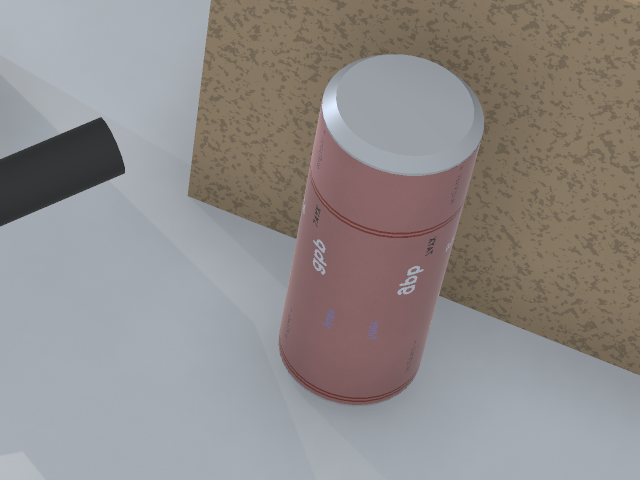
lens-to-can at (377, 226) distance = 677 millimetres
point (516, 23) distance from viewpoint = 686 millimetres
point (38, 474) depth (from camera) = 722 millimetres
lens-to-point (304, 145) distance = 766 millimetres
